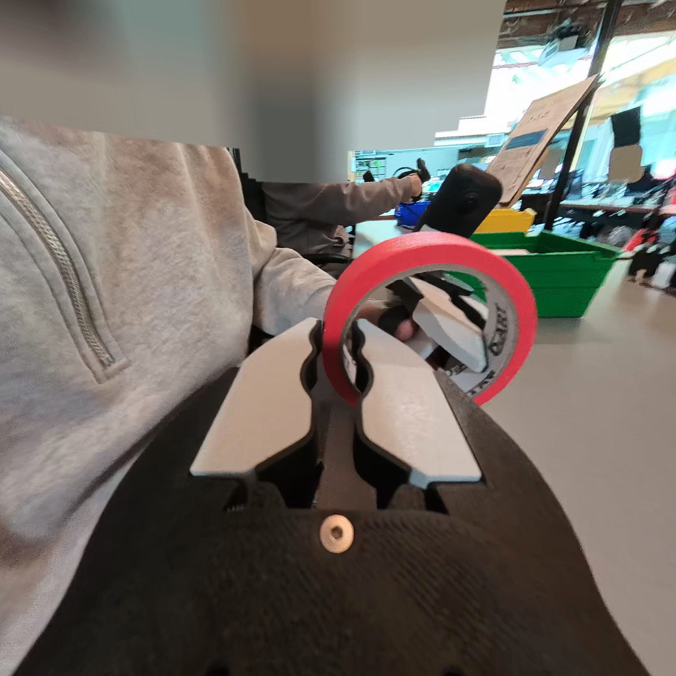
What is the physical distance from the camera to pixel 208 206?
261mm

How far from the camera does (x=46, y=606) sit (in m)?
0.13

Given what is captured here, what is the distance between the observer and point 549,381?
309 mm

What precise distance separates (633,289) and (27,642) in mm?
841

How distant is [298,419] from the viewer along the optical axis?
77 mm

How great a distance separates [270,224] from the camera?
3.422 ft

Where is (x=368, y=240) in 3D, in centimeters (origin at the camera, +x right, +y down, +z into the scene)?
(12.0, -38.6, 112.0)

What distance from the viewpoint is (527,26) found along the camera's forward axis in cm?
451.4

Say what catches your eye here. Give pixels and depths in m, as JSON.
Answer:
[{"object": "green bin", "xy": [559, 281], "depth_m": 0.410}, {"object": "yellow bin", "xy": [508, 219], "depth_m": 0.820}]

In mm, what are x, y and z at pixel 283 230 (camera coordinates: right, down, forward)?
(-201, -400, 1054)

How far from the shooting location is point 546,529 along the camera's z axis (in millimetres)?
56

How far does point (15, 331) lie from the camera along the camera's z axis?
0.12 m

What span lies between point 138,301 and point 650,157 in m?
6.71

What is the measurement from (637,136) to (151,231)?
3.07 m

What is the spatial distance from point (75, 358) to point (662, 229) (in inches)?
112.36

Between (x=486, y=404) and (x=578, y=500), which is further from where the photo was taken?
(x=486, y=404)

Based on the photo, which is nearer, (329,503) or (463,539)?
(463,539)
